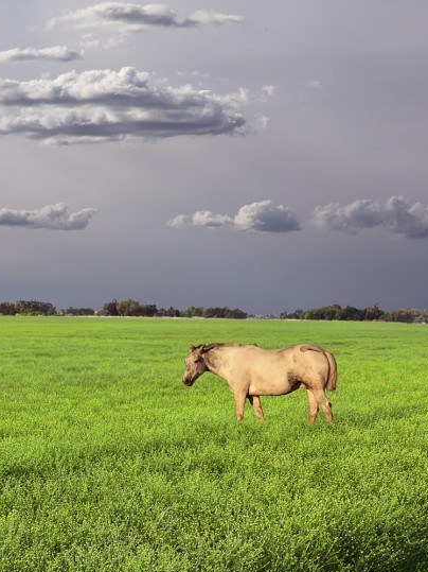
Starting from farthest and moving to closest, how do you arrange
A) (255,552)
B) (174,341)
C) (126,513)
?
(174,341) → (126,513) → (255,552)

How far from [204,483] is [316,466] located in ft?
6.17

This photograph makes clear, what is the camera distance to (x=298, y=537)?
608 centimetres

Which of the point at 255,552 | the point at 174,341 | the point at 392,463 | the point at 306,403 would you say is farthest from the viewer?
the point at 174,341

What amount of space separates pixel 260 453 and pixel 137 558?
4298 mm

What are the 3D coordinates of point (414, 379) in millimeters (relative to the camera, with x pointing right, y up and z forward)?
(5850, -2747, 20187)

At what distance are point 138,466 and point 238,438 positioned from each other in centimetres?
227

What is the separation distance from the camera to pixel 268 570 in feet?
18.4

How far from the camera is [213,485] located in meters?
7.68

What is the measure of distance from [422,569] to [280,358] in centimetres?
331

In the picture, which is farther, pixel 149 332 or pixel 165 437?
pixel 149 332

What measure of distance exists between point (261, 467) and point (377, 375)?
13072 mm

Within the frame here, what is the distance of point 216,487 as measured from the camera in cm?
773

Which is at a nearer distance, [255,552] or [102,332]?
[255,552]

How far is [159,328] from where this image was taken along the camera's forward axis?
55602mm

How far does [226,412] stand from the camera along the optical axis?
12.7 metres

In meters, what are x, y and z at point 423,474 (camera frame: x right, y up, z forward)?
(2.65, -2.41, 8.81)

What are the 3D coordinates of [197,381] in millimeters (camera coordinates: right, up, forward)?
(-469, -2658, 18615)

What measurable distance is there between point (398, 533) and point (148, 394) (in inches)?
393

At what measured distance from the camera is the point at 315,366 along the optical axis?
9525mm

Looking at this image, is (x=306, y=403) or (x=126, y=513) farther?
(x=306, y=403)

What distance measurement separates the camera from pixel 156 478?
26.2 ft

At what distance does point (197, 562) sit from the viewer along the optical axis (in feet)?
17.7
